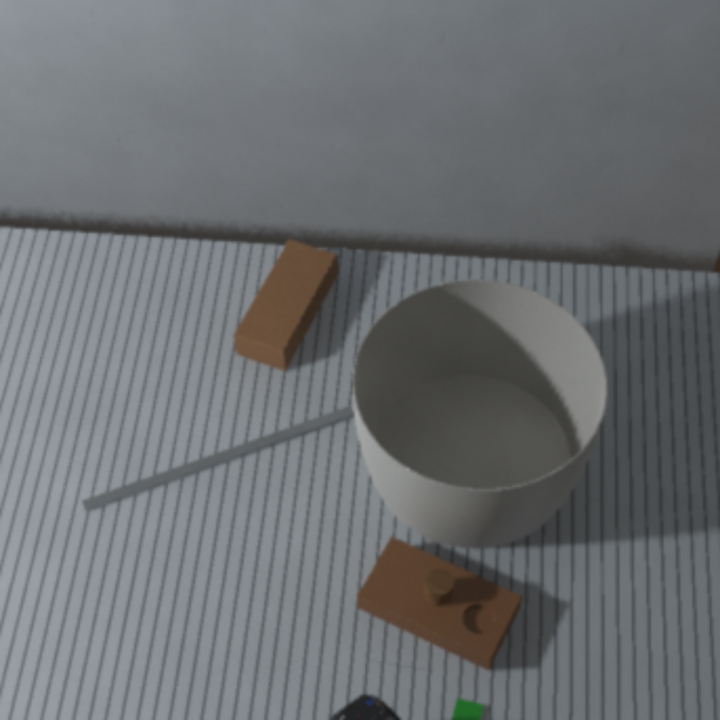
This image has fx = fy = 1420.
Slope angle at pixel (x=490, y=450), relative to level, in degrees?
0
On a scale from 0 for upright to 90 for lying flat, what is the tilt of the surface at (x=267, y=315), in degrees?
90
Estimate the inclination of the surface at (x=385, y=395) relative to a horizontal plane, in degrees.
78
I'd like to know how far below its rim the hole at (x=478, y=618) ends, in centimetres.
0.6
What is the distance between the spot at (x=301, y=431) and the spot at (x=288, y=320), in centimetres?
9.4
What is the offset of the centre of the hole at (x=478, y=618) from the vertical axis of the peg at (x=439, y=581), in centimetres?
3.4
